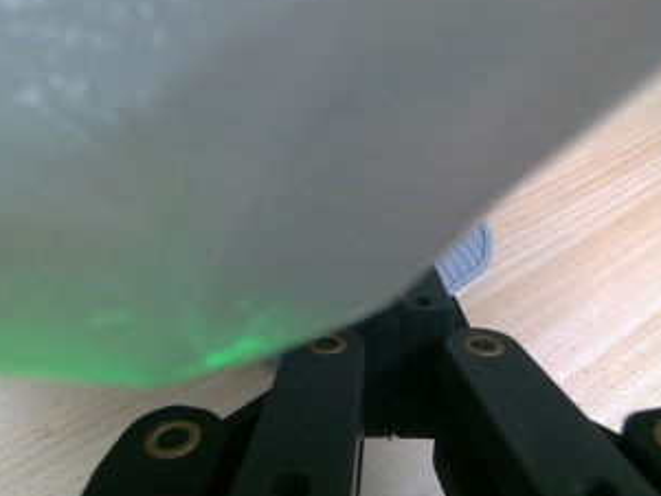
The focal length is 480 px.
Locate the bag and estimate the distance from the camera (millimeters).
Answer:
(203, 150), 135 millimeters

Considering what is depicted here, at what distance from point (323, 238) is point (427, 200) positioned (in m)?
0.036

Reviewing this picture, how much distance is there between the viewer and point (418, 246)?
12.9cm

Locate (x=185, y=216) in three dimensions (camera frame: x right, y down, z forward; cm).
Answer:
(-3.9, -0.9, 12.8)

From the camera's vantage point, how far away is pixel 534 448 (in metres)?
0.051

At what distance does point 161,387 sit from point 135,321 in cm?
2.8

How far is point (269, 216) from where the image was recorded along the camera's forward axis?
12.9 cm

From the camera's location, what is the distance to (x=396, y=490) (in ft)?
0.325

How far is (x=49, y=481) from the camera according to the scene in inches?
3.81

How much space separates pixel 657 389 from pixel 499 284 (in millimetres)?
48

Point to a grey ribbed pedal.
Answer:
(468, 255)

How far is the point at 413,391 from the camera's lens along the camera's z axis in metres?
0.082

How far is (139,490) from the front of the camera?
4.9cm

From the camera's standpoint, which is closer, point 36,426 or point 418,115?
point 36,426

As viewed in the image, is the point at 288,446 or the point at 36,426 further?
the point at 36,426

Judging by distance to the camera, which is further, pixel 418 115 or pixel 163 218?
pixel 418 115

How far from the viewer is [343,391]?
6.3 cm

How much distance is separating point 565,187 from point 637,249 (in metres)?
0.029

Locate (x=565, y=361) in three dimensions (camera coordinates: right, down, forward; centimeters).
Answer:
(6.2, 3.0, 12.5)
